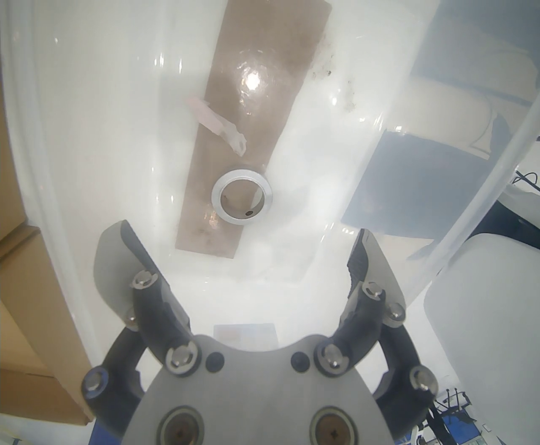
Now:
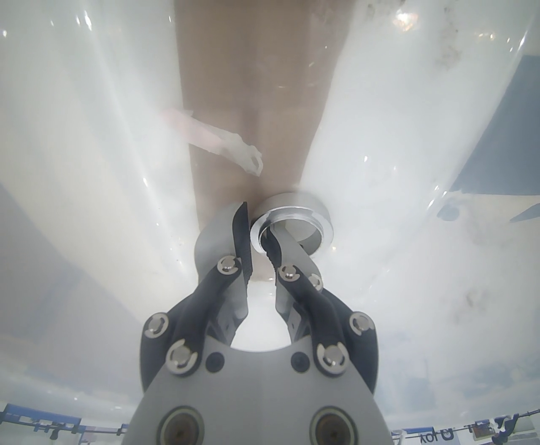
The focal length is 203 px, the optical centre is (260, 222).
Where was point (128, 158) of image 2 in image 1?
[148, 124]
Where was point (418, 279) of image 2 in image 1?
[339, 258]
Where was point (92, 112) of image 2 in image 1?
[136, 84]
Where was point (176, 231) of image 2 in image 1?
[164, 195]
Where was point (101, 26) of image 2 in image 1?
[167, 36]
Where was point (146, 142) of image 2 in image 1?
[168, 115]
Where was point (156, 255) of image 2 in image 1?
[135, 218]
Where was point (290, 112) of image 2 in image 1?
[268, 119]
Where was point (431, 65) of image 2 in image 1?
[341, 109]
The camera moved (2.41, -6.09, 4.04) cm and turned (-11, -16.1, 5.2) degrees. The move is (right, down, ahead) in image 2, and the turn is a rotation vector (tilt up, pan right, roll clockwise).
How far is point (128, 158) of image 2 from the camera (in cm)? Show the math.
Same point in image 1: (148, 124)
Lens distortion: small
Without the rotation = (148, 124) rotated by (11, 16.1, -5.2) degrees = (197, 94)
Shift in x = 197 - 128 = 69 px
Pixels from centre = 197 - 260 = -63 px
Depth = (focal length * move right - pixels from centre * move ahead) / shift = (203 * 2.41 - (-63) * 4.04) / 69 = (489.23 - (-254.52)) / 69 = 743.75 / 69 = 10.8 cm
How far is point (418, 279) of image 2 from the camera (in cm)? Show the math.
Same point in image 1: (339, 258)
Lens distortion: too large to triangulate
Estimated depth ≈ 16.6 cm
